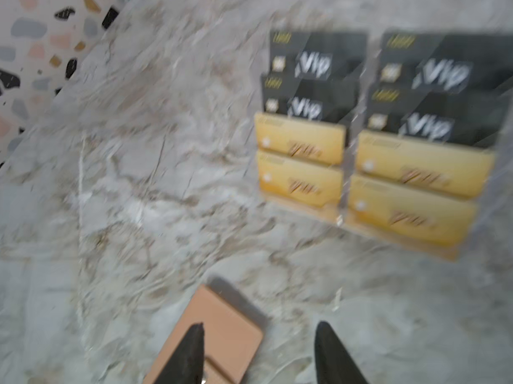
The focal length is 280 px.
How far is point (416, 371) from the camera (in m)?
0.201
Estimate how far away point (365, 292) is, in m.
0.232
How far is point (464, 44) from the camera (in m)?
0.184
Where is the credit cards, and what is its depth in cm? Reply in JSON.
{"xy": [299, 141], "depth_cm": 25.2}
